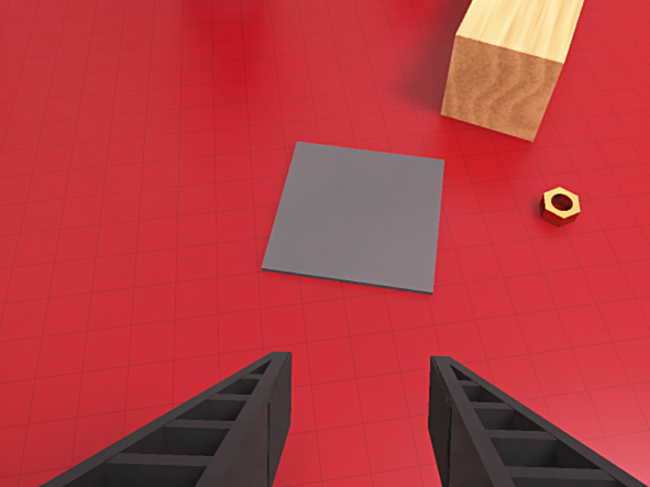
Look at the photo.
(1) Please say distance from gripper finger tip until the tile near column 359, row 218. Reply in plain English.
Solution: 14.8 cm from the fingertips.
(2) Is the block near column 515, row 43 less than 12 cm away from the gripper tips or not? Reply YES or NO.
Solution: NO
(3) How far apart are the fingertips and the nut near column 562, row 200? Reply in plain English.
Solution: The fingertips are 18.6 cm from the nut near column 562, row 200.
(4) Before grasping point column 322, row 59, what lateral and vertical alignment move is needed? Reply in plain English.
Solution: Adjust 2.4 cm left and 11.7 cm up.
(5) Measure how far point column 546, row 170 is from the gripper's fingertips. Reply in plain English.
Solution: About 20.2 cm straight-line.
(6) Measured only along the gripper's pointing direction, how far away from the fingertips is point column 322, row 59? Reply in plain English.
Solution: 22.1 cm forward.
